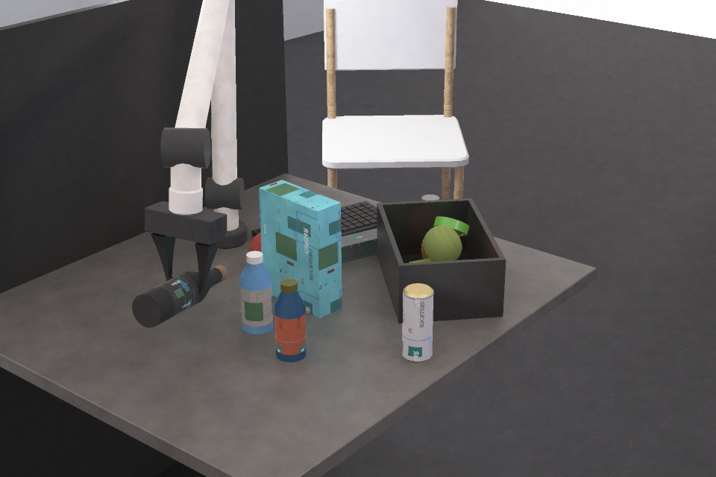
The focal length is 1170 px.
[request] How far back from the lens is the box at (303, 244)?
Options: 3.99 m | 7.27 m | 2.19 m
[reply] 2.19 m
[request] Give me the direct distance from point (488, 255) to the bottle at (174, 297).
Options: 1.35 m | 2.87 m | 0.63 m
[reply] 0.63 m
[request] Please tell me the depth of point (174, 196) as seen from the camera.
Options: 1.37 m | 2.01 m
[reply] 2.01 m
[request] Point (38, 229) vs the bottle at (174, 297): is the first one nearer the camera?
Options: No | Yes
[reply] No
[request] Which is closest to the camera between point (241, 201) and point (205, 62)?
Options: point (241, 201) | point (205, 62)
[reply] point (205, 62)
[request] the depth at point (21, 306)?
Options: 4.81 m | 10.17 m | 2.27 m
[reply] 2.27 m
